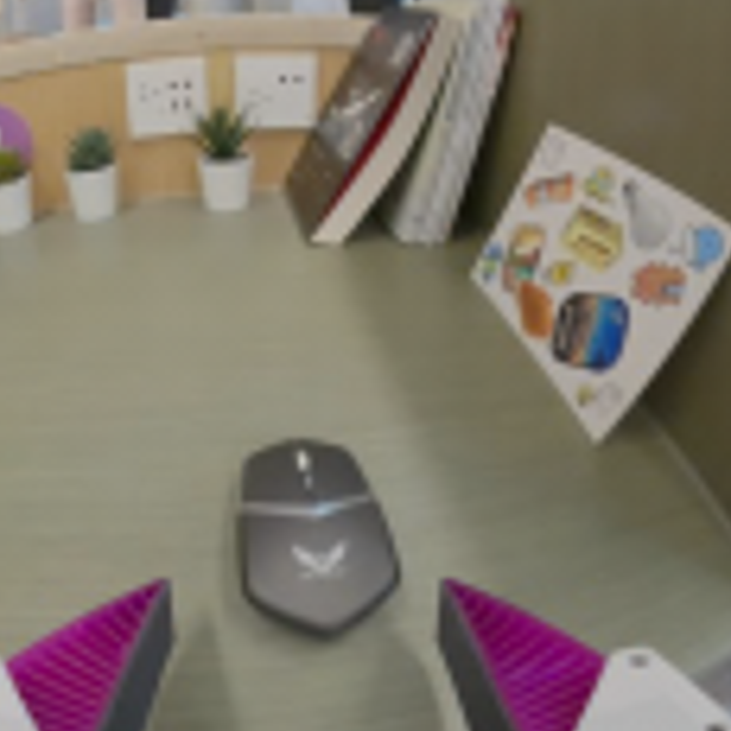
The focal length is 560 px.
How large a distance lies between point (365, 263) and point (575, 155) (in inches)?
7.97

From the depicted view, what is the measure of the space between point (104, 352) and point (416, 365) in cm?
20.9

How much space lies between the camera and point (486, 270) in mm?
454

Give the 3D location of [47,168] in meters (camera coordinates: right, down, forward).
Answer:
(-0.359, -0.232, 0.538)

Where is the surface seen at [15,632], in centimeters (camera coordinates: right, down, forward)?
(-14.4, 11.4, 18.0)

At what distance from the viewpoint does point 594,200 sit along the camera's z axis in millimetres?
351

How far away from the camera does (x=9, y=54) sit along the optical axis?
450mm

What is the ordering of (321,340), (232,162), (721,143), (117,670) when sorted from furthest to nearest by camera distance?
(232,162) → (321,340) → (721,143) → (117,670)

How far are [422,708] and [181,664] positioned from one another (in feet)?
0.311

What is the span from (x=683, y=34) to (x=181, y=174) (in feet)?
1.756

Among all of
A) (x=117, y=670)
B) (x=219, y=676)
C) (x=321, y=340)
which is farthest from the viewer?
(x=321, y=340)

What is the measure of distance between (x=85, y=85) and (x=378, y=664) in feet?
1.997

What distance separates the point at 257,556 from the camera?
0.671 ft

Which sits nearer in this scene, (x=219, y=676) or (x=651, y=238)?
(x=219, y=676)

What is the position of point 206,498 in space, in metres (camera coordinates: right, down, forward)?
(-0.076, 0.065, 0.257)

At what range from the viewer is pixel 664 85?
0.905 ft

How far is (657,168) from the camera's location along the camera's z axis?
0.995ft

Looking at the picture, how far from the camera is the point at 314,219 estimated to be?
1.654 feet

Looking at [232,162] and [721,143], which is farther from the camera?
[232,162]

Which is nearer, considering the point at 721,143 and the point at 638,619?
the point at 638,619

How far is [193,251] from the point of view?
48.0cm

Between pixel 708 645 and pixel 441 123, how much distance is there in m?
0.444

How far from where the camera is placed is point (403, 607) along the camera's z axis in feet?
0.717
